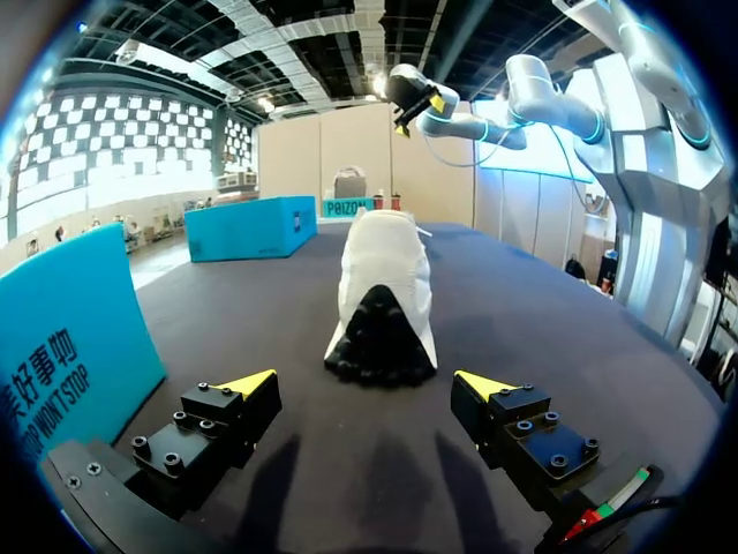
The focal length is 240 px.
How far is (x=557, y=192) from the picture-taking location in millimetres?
1920

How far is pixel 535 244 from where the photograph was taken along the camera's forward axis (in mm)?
2202

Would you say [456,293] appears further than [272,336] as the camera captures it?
Yes

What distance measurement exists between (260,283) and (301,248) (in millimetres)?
258

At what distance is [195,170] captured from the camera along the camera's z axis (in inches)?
179.18

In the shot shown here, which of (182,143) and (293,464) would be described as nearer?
(293,464)

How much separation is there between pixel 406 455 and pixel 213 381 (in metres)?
0.161

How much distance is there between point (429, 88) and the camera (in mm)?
384

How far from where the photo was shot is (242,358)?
0.652 ft

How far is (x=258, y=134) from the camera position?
7.664 feet

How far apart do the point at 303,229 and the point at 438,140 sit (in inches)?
78.70

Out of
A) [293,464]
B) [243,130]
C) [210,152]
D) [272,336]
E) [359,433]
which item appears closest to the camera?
[293,464]

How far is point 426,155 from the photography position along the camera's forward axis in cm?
209.8

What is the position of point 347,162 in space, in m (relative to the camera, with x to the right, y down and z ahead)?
(-0.205, -1.255, 2.323)

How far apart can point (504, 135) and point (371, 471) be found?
0.981 metres

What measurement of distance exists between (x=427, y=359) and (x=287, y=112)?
7.337 m

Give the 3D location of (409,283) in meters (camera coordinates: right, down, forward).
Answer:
(0.027, 0.000, 0.153)

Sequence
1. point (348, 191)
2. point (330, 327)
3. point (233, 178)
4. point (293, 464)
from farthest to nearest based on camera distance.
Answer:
point (233, 178), point (348, 191), point (330, 327), point (293, 464)

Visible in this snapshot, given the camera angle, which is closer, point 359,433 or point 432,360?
point 359,433

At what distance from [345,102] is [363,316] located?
6.788m

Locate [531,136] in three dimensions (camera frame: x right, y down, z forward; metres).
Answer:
(1.322, -1.178, 1.375)

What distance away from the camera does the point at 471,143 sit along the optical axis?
6.314 ft

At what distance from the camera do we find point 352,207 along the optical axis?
188.0cm
